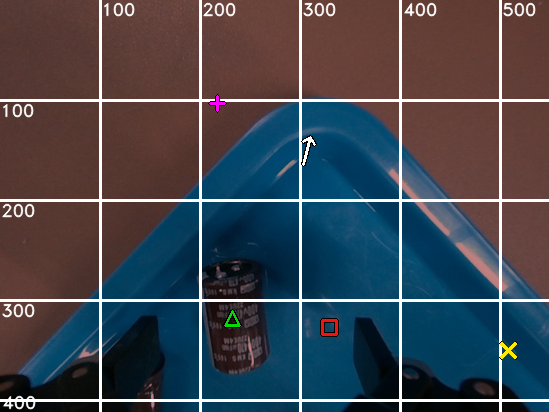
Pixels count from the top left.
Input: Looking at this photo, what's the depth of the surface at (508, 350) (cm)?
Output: 17.5
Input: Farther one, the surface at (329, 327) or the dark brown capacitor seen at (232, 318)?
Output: surface at (329, 327)
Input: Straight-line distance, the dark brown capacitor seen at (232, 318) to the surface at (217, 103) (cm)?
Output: 9.9
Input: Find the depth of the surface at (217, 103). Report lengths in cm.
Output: 15.8
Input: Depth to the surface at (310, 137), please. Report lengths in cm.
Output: 13.3
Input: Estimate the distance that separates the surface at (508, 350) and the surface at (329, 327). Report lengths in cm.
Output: 9.6
